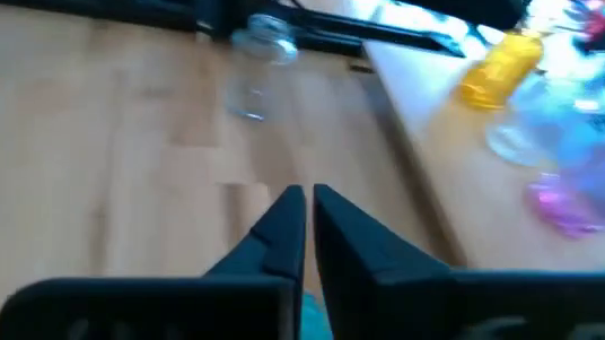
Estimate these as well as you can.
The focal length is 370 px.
<question>The yellow vase at 496,76 — how wide is it in reality, in centimeters? No need to be exact.</question>
<answer>5 cm</answer>
<question>At what distance from the camera does the yellow vase at 496,76 appear, in centimeters? No need to be exact.</question>
<answer>43 cm</answer>
